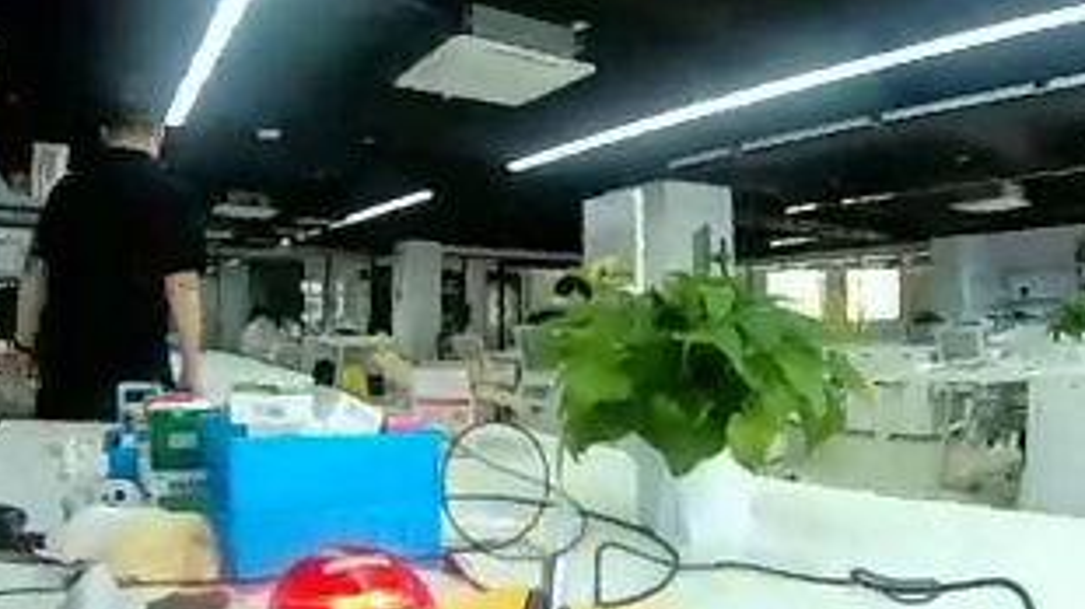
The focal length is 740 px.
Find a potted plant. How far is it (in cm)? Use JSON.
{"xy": [691, 376], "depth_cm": 74.2}
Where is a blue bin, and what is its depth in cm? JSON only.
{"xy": [323, 495], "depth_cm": 61.8}
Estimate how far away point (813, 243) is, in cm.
499.9
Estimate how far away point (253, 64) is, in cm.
440.6
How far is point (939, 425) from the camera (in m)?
3.689
